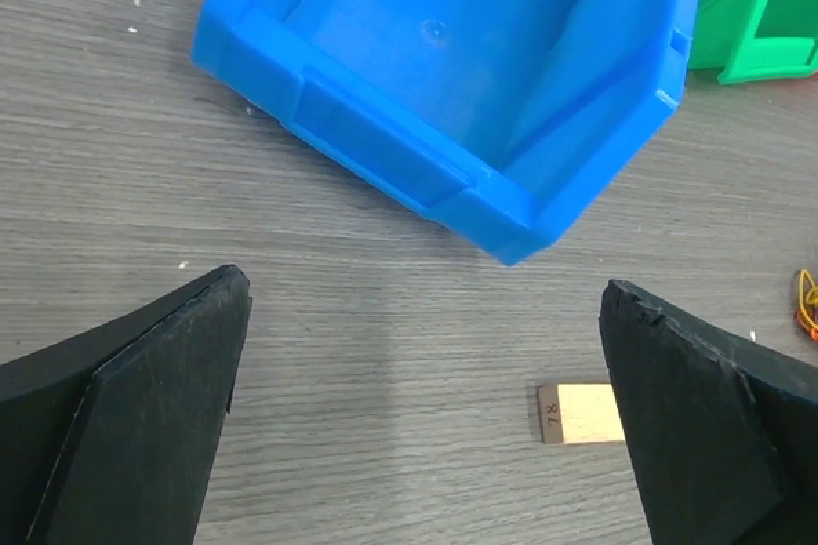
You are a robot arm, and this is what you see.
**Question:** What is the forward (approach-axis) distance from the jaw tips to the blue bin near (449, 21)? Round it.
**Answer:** 21 centimeters

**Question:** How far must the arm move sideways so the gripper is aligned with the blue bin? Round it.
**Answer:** 1 centimeter right

